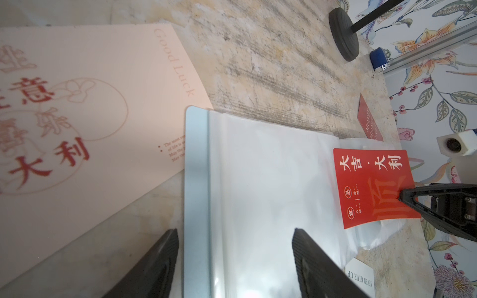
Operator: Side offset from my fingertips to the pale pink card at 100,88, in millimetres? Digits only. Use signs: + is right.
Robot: -74
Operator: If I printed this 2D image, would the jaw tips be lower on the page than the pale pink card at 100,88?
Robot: yes
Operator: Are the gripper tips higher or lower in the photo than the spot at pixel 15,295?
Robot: higher
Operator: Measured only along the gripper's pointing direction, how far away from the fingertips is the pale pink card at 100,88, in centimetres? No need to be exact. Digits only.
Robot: 3
